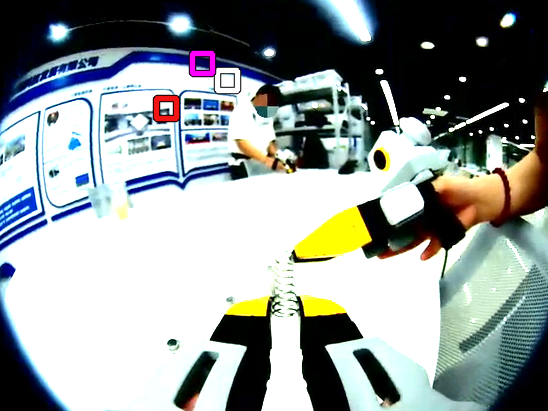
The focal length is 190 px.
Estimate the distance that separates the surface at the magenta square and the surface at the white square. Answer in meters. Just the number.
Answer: 0.51
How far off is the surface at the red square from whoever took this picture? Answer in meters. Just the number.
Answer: 1.74
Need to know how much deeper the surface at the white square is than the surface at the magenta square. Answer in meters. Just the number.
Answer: 0.40
